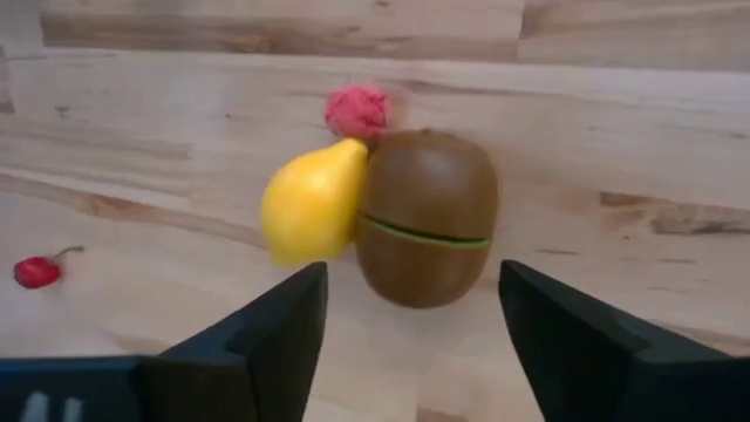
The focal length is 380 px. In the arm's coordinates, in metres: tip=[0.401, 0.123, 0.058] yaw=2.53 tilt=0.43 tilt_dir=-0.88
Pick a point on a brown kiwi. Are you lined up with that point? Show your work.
Brown kiwi: pixel (424, 217)
Spot straight below the gripper: (435, 257)
Offset right in the picture ≈ -0.004 m
Offset up in the picture ≈ 0.013 m
Picture right, in the arm's axes = (cos(yaw), sin(yaw)) = (cos(2.53), sin(2.53)) = (-0.819, 0.574)
Picture up, in the arm's axes = (-sin(yaw), cos(yaw)) = (-0.574, -0.819)
Move = offset right × picture right + offset up × picture up = -0.004 × (-0.819, 0.574) + 0.013 × (-0.574, -0.819) = (-0.004, -0.013) m
Goal = tip + move = (0.401, 0.123) + (-0.004, -0.013) = (0.397, 0.110) m
Length of the move = √((-0.004)² + (-0.013)²) = 0.014 m
Lined up (within 0.02 m)? 0.014 < 0.02, so yes
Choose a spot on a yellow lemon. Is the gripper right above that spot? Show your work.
Yellow lemon: pixel (312, 202)
Spot straight below the gripper: (435, 257)
Offset right in the picture ≈ -0.051 m
Offset up in the picture ≈ 0.012 m
Picture right, in the arm's axes = (cos(yaw), sin(yaw)) = (cos(2.53), sin(2.53)) = (-0.819, 0.574)
Picture up, in the arm's axes = (-sin(yaw), cos(yaw)) = (-0.574, -0.819)
Move = offset right × picture right + offset up × picture up = -0.051 × (-0.819, 0.574) + 0.012 × (-0.574, -0.819) = (0.035, -0.039) m
Goal = tip + move = (0.401, 0.123) + (0.035, -0.039) = (0.436, 0.084) m
Length of the move = √(0.035² + (-0.039)²) = 0.052 m
Lined up (within 0.02 m)? 0.052 ≥ 0.02, so no
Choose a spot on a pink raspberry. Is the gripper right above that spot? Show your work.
Pink raspberry: pixel (356, 111)
Spot straight below the gripper: (435, 257)
Offset right in the picture ≈ -0.040 m
Offset up in the picture ≈ 0.046 m
Picture right, in the arm's axes = (cos(yaw), sin(yaw)) = (cos(2.53), sin(2.53)) = (-0.819, 0.574)
Picture up, in the arm's axes = (-sin(yaw), cos(yaw)) = (-0.574, -0.819)
Move = offset right × picture right + offset up × picture up = -0.040 × (-0.819, 0.574) + 0.046 × (-0.574, -0.819) = (0.006, -0.061) m
Goal = tip + move = (0.401, 0.123) + (0.006, -0.061) = (0.407, 0.062) m
Length of the move = √(0.006² + (-0.061)²) = 0.061 m
Lined up (within 0.02 m)? 0.061 ≥ 0.02, so no
